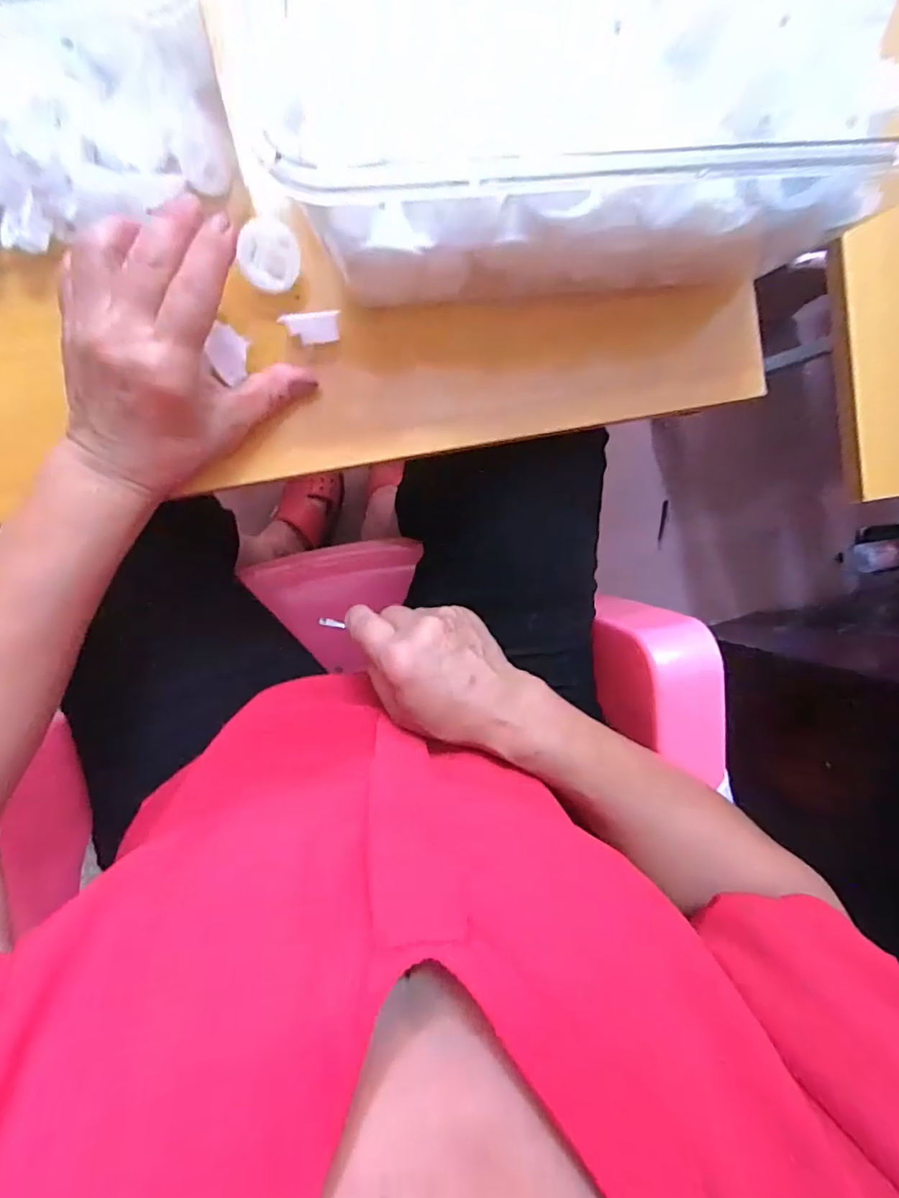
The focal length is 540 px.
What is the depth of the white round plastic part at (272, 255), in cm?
29.5
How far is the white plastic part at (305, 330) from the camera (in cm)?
30.3
